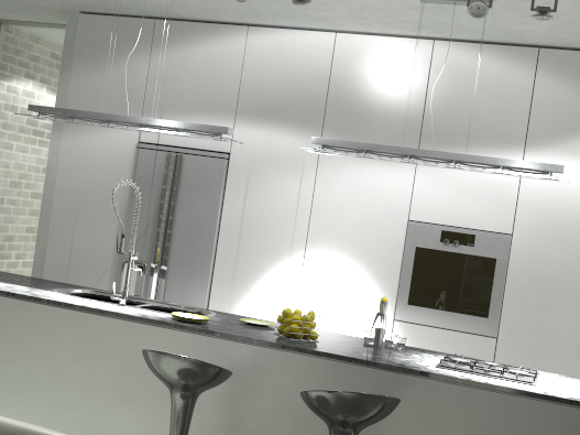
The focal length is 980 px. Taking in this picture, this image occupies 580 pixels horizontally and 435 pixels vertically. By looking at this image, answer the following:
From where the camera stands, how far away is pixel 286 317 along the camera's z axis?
5386 mm

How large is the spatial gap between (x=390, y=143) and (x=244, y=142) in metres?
1.07

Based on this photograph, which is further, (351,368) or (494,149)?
(494,149)

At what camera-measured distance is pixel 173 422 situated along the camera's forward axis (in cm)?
475

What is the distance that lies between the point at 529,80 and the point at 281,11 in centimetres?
173

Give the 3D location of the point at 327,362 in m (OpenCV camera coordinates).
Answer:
(0.19, 0.74, 5.02)

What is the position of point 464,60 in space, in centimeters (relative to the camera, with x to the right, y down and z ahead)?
(119, -108, 677)

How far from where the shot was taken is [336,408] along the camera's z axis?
4.32 metres

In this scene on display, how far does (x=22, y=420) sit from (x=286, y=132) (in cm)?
282

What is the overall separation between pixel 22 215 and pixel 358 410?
497 centimetres

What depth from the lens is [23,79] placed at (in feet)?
27.8

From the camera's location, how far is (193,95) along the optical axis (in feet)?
24.0

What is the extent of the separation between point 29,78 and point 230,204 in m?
2.51

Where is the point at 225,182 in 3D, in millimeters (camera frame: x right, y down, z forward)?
(-484, -262, 7229)

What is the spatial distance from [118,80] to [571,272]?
11.8ft

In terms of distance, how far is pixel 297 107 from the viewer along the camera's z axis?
7.09 metres

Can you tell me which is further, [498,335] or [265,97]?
[265,97]

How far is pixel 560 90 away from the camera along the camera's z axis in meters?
6.59

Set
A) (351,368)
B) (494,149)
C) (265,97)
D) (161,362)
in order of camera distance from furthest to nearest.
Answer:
(265,97) → (494,149) → (351,368) → (161,362)

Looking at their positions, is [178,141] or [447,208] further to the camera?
[178,141]

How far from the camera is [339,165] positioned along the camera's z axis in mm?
6986

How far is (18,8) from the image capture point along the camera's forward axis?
7.86 meters

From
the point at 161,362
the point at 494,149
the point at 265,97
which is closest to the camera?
the point at 161,362
